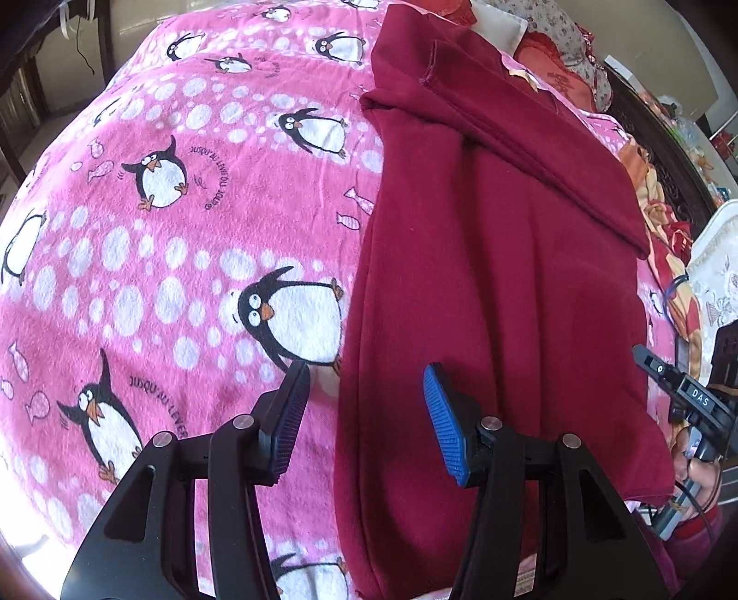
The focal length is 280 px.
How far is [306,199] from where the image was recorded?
153mm

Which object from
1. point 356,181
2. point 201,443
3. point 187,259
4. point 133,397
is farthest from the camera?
point 356,181

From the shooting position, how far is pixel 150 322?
0.106 metres

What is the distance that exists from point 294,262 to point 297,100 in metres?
0.141

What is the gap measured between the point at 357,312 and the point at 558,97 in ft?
1.772

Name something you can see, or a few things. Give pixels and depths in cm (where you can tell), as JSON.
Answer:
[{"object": "dark red fleece garment", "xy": [498, 258], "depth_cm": 16.2}, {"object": "dark wooden desk", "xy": [27, 69]}, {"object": "pink penguin blanket", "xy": [184, 230], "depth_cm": 12.3}]

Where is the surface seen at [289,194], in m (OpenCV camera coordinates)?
(-0.043, -0.062, 0.151)

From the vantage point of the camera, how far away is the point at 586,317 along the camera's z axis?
0.171 metres

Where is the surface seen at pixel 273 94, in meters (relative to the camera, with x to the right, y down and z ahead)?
(-0.071, -0.160, 0.168)

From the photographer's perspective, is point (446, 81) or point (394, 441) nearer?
point (394, 441)

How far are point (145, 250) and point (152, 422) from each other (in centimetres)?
8.4

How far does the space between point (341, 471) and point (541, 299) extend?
0.526 feet

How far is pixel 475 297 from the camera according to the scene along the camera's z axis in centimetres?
13.9

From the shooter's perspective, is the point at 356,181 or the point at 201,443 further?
the point at 356,181

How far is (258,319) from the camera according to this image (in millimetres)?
126

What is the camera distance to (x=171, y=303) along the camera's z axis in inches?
4.43

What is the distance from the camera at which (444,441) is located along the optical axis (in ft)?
0.280

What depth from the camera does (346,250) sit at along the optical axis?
0.492 ft
